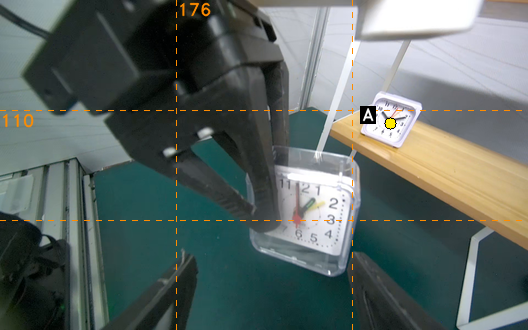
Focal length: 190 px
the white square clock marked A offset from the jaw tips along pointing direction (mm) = 202
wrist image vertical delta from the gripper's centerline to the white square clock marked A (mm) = up 13
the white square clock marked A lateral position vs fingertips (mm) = right 171
